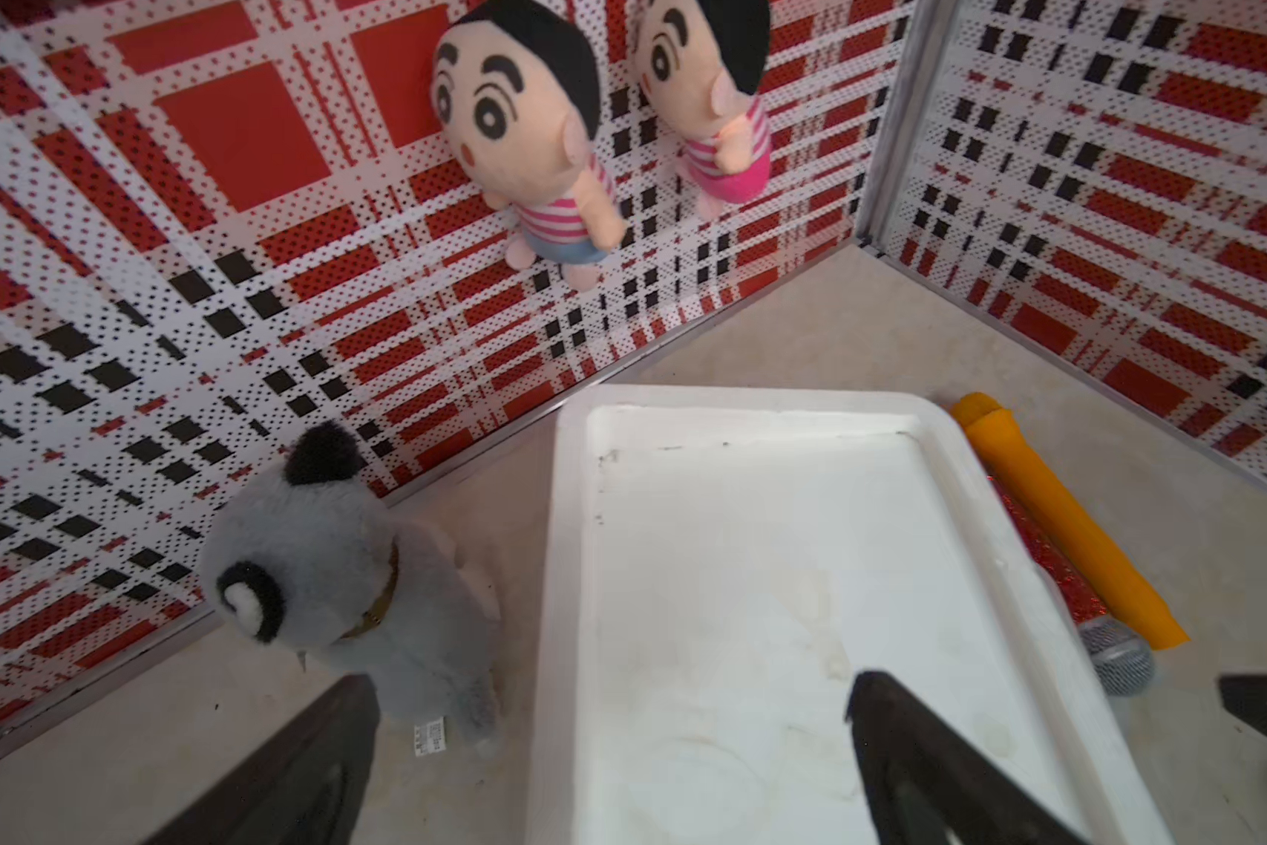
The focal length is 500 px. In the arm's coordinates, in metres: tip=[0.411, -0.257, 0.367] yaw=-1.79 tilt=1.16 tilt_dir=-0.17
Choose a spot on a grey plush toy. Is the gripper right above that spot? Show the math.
Grey plush toy: pixel (339, 583)
Spot straight below the gripper: (644, 773)
Gap right in the image ≈ -0.194 m
Gap up in the image ≈ 0.105 m
Image right, in the arm's axes = (cos(yaw), sin(yaw)) = (cos(-1.79), sin(-1.79)) = (-0.217, -0.976)
Image up, in the arm's axes = (-sin(yaw), cos(yaw)) = (0.976, -0.217)
Move = gap right × image right + gap up × image up = -0.194 × (-0.217, -0.976) + 0.105 × (0.976, -0.217) = (0.145, 0.167) m
Target = tip + move = (0.411, -0.257) + (0.145, 0.167) = (0.556, -0.090) m
Distance to move = √(0.145² + 0.167²) = 0.221 m
Lined up (within 0.02 m)? 0.221 ≥ 0.02, so no
